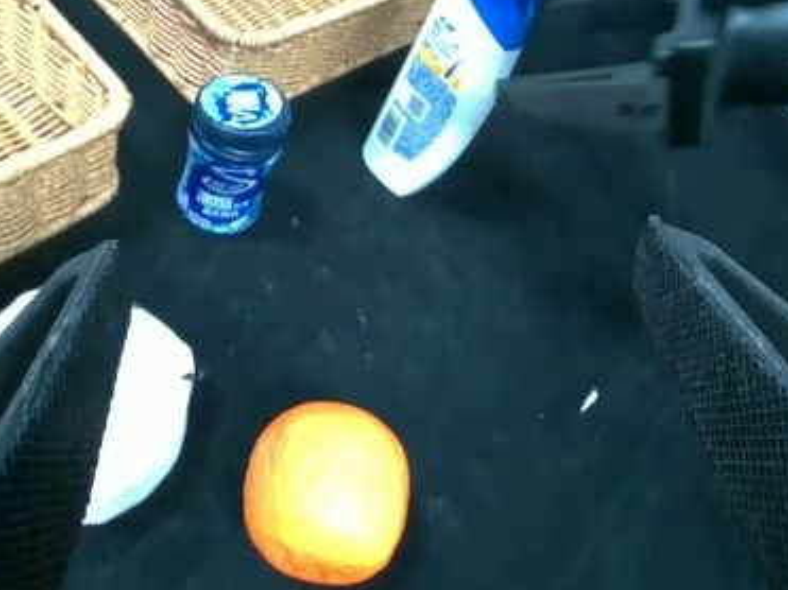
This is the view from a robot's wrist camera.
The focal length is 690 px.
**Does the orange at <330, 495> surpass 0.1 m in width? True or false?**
False

